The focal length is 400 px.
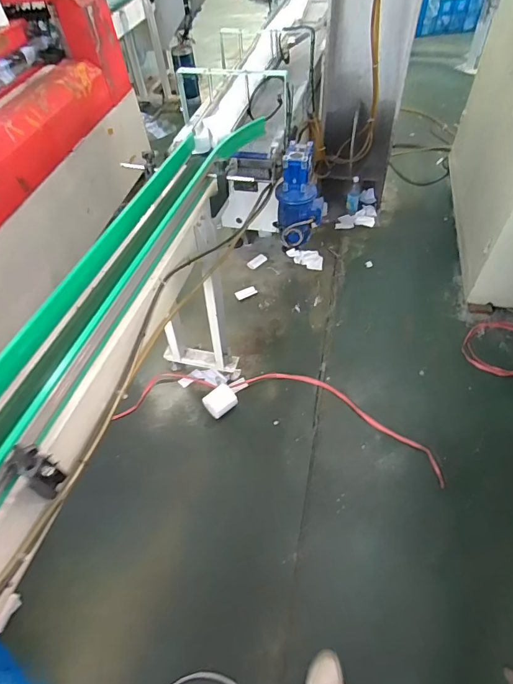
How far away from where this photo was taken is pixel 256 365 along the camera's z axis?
1.86 metres

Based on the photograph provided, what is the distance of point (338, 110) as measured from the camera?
7.234 ft

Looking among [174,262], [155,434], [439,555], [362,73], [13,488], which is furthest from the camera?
[362,73]

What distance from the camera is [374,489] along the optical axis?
1536mm

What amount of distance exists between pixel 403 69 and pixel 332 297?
3.888 feet

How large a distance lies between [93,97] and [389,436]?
7.751ft

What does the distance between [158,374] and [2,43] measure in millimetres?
1904

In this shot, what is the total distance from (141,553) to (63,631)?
0.990 feet

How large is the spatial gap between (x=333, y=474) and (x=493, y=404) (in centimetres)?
71.2

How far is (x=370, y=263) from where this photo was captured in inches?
85.74

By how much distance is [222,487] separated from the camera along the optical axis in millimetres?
1534

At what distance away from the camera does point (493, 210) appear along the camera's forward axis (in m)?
1.73

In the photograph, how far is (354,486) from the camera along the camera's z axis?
1.56 metres

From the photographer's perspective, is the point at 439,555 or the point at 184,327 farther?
the point at 184,327

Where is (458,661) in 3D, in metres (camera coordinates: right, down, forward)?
(0.660, 1.048, 1.308)

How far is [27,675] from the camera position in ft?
3.81

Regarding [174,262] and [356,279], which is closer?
[174,262]

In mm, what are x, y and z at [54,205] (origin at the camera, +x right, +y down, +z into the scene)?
(-988, -667, 1940)

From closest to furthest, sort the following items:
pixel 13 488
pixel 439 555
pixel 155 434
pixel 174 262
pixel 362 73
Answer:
pixel 13 488, pixel 174 262, pixel 439 555, pixel 155 434, pixel 362 73

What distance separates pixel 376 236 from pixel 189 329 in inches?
48.29

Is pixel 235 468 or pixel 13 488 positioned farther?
pixel 235 468

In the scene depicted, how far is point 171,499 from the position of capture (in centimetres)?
154.4

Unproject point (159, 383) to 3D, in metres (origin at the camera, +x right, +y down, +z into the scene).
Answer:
(-0.439, 0.185, 1.795)
